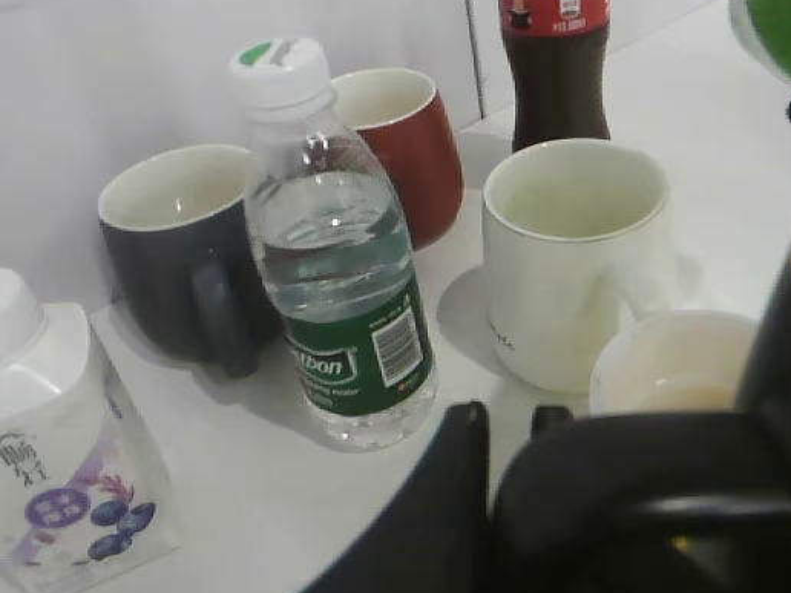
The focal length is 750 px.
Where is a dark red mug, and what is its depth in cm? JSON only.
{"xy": [402, 146], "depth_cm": 40.7}
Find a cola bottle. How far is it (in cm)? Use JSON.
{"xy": [552, 23], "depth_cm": 39.4}
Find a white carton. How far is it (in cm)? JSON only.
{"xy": [62, 452], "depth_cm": 25.3}
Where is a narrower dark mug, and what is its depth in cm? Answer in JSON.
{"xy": [177, 244], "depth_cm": 33.5}
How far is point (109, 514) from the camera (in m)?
0.274
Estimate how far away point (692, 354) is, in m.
0.271
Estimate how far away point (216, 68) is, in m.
0.428
